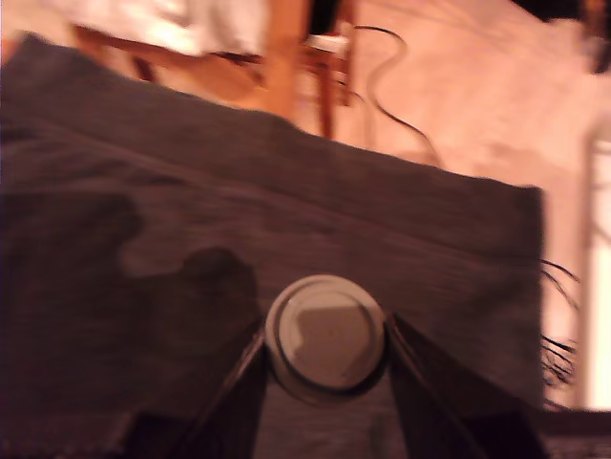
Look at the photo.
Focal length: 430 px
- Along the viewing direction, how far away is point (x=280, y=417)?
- 22.8 cm
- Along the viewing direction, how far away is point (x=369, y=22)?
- 148.5 cm
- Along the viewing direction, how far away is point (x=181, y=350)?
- 23.9 cm
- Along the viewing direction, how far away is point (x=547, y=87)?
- 137.8 cm
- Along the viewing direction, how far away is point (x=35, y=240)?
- 26.4 cm
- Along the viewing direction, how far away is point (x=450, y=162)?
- 122.6 cm
